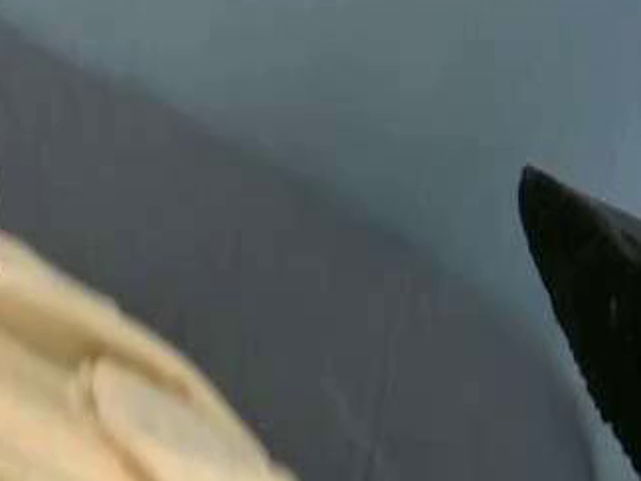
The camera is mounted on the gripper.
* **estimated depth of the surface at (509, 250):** 59.8 centimetres
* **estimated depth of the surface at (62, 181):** 53.7 centimetres
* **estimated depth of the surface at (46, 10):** 62.9 centimetres
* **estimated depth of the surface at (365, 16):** 55.9 centimetres
